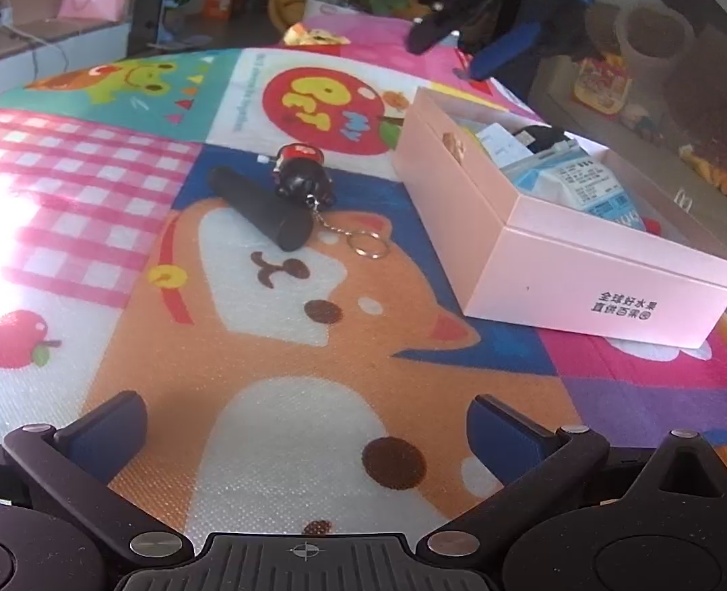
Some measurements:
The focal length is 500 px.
point column 717, row 426 or point column 378, row 463 in front	Point column 378, row 463
which nearer point column 301, row 181 vs point column 257, row 95	Point column 301, row 181
point column 535, row 557 range from camera	2.3 inches
camera range to point column 595, row 192	11.4 inches
estimated depth of point column 93, row 452	3.8 inches
d(point column 535, row 557, point column 717, row 426)	10.1 inches
